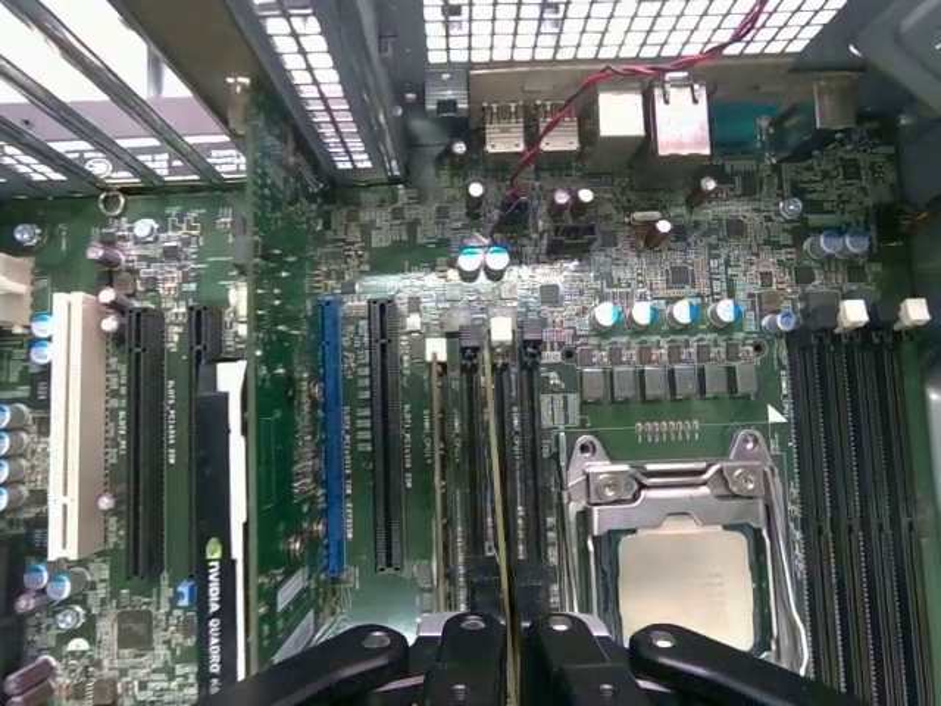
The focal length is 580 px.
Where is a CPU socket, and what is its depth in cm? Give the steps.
Location: (688, 559)
Opposite edges: (560, 559), (787, 551)
Span in the image = sqrt((787 - 560)^2 + (559 - 551)^2) = 227 px
Physical span: about 7.5 cm
Distance from the camera = focal length * physical span / span in the image = 580 * 7.5 / 227 = 19.2 cm
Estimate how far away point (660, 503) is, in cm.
19.0
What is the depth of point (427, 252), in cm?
20.4
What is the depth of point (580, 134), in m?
0.19
